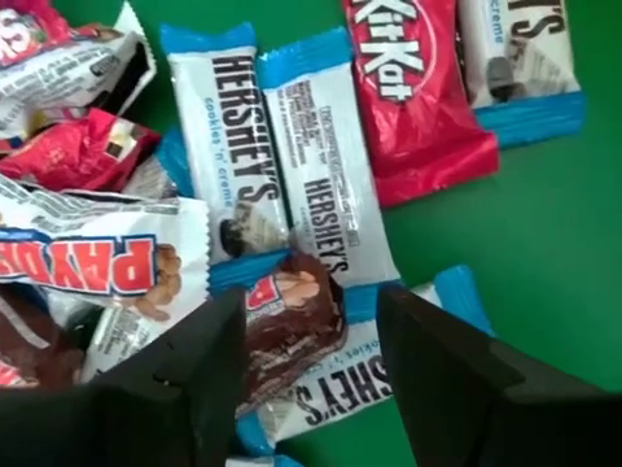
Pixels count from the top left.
**Where along the depth axis is the surface at (252, 443), counting from the camera?**
About 0.145 m

**For the log: distance between the surface at (446, 118) and the surface at (380, 103)?**
About 0.020 m

**Report the depth value at the surface at (380, 103).**
About 0.129 m

**Guess how far the surface at (612, 169) is from the lens.**
About 0.133 m

**Where along the depth axis is the surface at (446, 118), counting from the camera?**
About 0.125 m

**What's the as-the-crow-flies distance from the surface at (612, 169) to the surface at (252, 443)?**
About 0.144 m

